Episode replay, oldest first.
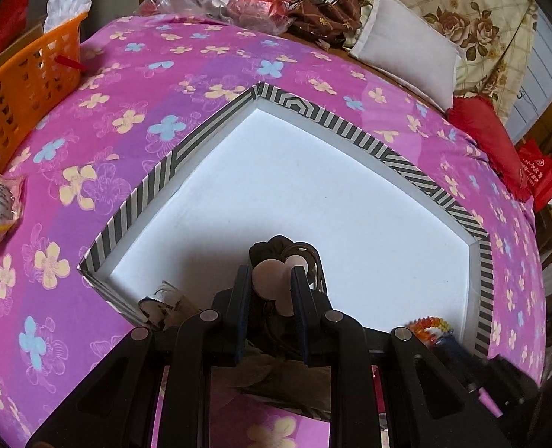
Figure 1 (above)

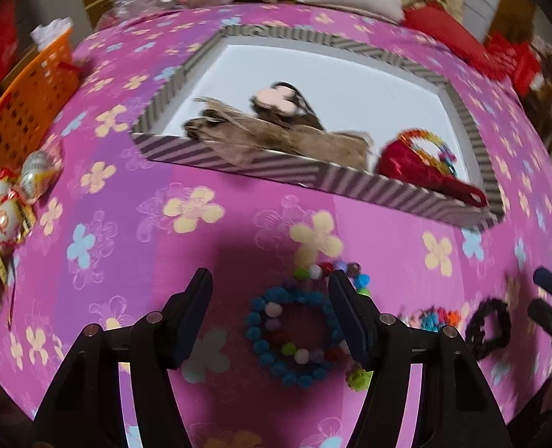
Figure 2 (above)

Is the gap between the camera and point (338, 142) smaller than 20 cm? yes
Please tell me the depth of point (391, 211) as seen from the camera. roughly 16.6 cm
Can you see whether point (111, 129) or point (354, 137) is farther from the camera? point (111, 129)
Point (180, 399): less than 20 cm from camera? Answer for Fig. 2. yes
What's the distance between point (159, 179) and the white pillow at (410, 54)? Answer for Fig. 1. roughly 81.0 cm
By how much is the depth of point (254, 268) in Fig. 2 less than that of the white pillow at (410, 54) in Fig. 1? 34.4 cm
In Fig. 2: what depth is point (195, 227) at roughly 15.5 cm
